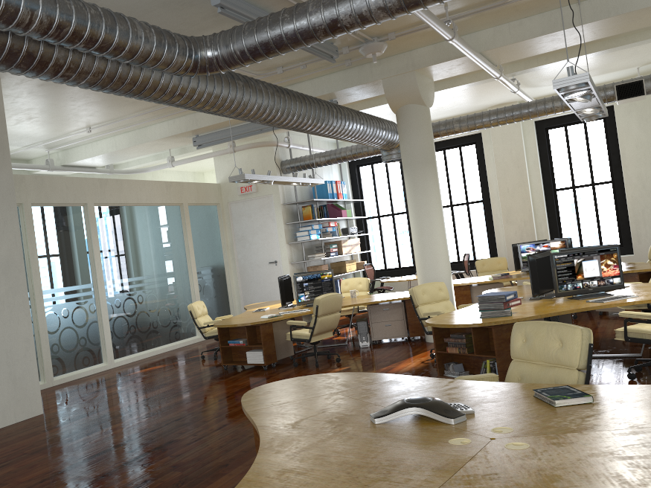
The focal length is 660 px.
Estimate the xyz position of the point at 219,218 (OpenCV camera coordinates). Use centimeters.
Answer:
(-249, -61, 1543)

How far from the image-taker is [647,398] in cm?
362

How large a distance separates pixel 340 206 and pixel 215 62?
11345mm

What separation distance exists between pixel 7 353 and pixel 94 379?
290 cm

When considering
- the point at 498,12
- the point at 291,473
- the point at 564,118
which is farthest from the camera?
the point at 564,118

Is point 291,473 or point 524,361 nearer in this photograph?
point 291,473

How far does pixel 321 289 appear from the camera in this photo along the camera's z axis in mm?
11201

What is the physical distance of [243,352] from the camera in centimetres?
1014

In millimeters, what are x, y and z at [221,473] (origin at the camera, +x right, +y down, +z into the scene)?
(-831, 1845, 5211)

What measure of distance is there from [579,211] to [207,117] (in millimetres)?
15313

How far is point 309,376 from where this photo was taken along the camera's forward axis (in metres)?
5.03

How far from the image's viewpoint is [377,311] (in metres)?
11.0

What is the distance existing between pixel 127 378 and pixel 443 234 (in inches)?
216

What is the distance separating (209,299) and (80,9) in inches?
421

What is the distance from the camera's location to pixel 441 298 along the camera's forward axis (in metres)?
9.40

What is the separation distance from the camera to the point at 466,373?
7.53 metres

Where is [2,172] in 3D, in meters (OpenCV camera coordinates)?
(-4.15, -0.93, 8.00)

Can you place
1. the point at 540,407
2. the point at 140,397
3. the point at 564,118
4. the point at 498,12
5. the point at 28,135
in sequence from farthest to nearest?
1. the point at 564,118
2. the point at 28,135
3. the point at 498,12
4. the point at 140,397
5. the point at 540,407

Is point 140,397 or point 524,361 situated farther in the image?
point 140,397

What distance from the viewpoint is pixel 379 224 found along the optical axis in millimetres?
18250

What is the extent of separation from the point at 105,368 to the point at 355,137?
590 centimetres

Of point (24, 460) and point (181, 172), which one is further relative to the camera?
point (181, 172)

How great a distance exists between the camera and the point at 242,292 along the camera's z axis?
1549 cm
